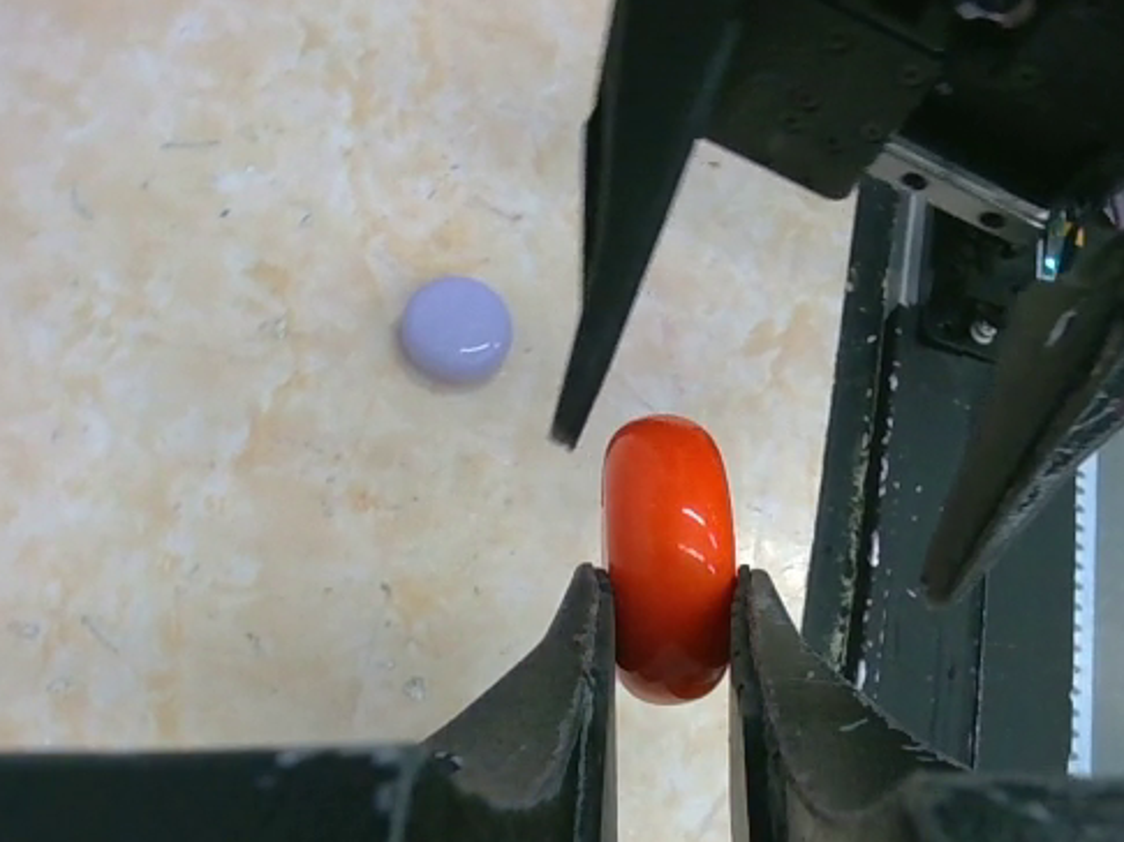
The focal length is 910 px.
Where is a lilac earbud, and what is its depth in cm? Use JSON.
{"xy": [459, 320], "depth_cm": 40.4}
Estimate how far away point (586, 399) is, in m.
0.171
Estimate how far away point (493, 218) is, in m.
0.449
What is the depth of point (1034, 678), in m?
0.446
